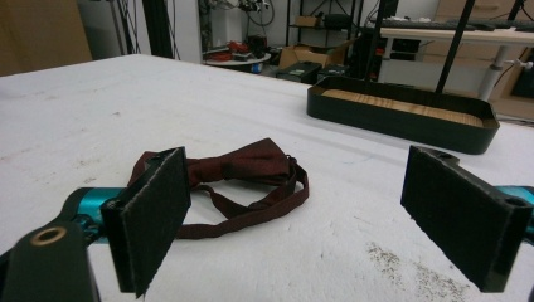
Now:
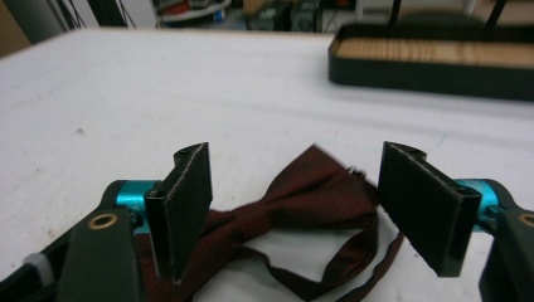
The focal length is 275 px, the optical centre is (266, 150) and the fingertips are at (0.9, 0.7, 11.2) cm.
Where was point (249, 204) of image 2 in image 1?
[211, 158]
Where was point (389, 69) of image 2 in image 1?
[352, 110]
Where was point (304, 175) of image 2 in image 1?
[253, 151]
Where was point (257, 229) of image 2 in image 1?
[212, 172]
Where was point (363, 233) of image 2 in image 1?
[279, 188]
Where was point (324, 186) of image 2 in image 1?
[263, 159]
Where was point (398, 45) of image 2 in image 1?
[368, 98]
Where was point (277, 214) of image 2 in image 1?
[226, 165]
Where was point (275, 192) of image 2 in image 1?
[230, 155]
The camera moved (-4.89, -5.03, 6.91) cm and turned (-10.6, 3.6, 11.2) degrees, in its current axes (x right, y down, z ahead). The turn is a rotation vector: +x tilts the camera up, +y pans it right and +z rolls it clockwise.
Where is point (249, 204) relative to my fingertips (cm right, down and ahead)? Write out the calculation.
Same point in image 1: (211, 158)
Lens distortion: small
With the camera's turn undone = (211, 158) rotated by (10.6, -3.6, -11.2) degrees = (190, 119)
Parallax in y = 119 - 204 = -85 px
Pixels from centre = 119 - 150 = -31 px
Depth = (focal length × move down - pixels from centre × move ahead) / parallax = (275 × (-5.03) - (-31) × 6.91) / (-85) = (-1383.25 - (-214.21)) / (-85) = -1169.04 / (-85) = 13.8 cm
Right of the camera = (x - centre x) × depth / focal length = (249 - 266) × 13.8 / 275 = -0.9 cm
Down from the camera = (y - centre y) × depth / focal length = (204 - 150) × 13.8 / 275 = 2.7 cm
From the fingertips = (right, down, depth) - fingertips = (-0.9, 2.7, 13.8) - (0.9, 0.7, 11.2) = (-1.8, 2.0, 2.6) cm
Is that point where the fingertips would close? no
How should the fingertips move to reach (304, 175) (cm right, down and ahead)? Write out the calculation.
Same point in image 1: (253, 151)
Lens distortion: small
With the camera's turn undone = (253, 151) rotated by (10.6, -3.6, -11.2) degrees = (231, 104)
Parallax in x = 231 - 304 = -73 px
Pixels from centre = 231 - 266 = -35 px
Depth = (focal length × move right - pixels from centre × move ahead) / parallax = (275 × (-4.89) - (-35) × 6.91) / (-73) = (-1344.75 - (-241.85)) / (-73) = -1102.9 / (-73) = 15.1 cm
Right of the camera = (x - centre x) × depth / focal length = (304 - 266) × 15.1 / 275 = 2.1 cm
Down from the camera = (y - centre y) × depth / focal length = (175 - 150) × 15.1 / 275 = 1.4 cm
From the fingertips = (right, down, depth) - fingertips = (2.1, 1.4, 15.1) - (0.9, 0.7, 11.2) = (1.2, 0.7, 3.9) cm
Is that point where the fingertips would close? no
